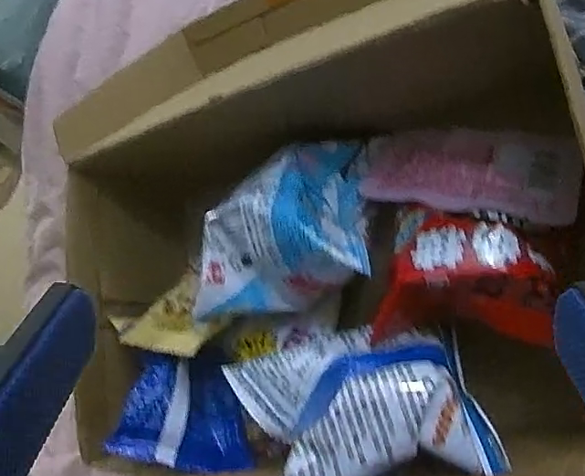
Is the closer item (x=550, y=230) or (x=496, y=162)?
(x=550, y=230)

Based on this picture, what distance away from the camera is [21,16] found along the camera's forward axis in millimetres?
579

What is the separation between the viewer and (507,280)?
211 mm

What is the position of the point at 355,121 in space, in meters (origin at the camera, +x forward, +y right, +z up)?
(0.288, 0.033, 0.061)

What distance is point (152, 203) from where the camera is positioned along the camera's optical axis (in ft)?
1.21

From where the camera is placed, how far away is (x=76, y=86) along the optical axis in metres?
0.57

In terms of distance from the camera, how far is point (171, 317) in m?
0.31

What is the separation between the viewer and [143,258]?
1.174 feet

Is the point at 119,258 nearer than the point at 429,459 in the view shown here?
No

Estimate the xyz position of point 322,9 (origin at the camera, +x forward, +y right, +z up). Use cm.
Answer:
(38.5, 2.1, 16.5)

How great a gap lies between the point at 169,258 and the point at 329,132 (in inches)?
5.78

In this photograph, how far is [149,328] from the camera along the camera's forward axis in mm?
304

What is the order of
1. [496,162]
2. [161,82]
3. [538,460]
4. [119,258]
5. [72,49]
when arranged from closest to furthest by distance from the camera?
[538,460]
[496,162]
[119,258]
[161,82]
[72,49]

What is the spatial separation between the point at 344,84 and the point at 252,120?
0.178 feet

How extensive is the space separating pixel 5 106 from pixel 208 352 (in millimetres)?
441

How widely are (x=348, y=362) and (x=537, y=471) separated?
86 mm

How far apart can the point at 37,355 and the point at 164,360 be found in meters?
0.21

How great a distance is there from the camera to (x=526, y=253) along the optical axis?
213 millimetres

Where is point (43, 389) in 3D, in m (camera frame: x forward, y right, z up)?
(0.092, -0.044, -0.029)

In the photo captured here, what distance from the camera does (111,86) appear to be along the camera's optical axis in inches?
14.41

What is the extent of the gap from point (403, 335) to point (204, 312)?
0.09 metres

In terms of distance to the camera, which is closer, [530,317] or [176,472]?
[530,317]

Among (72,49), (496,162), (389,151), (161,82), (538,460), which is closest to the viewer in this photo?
(538,460)
